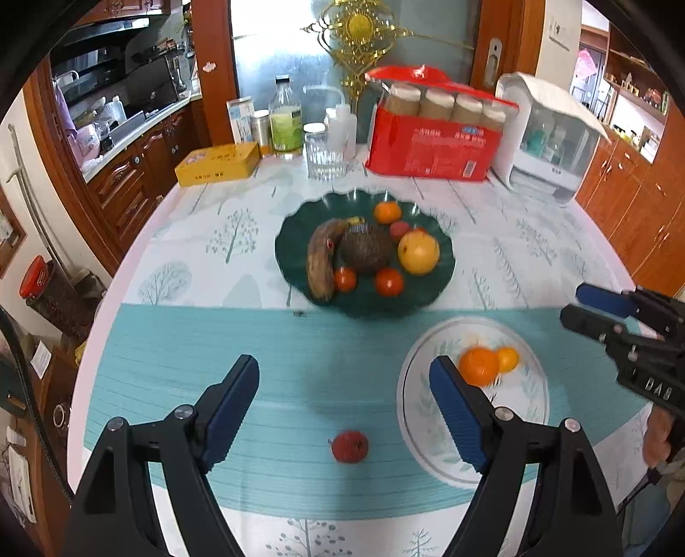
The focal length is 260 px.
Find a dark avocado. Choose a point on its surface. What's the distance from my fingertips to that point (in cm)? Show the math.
Where the fingertips would meet: pixel (340, 359), depth ~ 13.1 cm
Dark avocado: pixel (367, 248), depth ~ 29.6 cm
Forward = object depth - fingertip depth = 29.6 - 13.1 = 16.5 cm
Right of the fingertips ~ 3.0 cm
Down from the fingertips ~ -8.2 cm
Distance = sqrt(forward**2 + right**2 + down**2) = sqrt(16.5**2 + 3.0**2 + (-8.2)**2) = 18.7 cm
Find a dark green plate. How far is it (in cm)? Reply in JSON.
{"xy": [362, 302], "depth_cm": 30.8}
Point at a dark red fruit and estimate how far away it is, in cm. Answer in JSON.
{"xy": [350, 445], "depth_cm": 19.6}
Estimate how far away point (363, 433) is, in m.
0.227
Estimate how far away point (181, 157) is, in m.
1.476
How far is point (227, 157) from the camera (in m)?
0.473
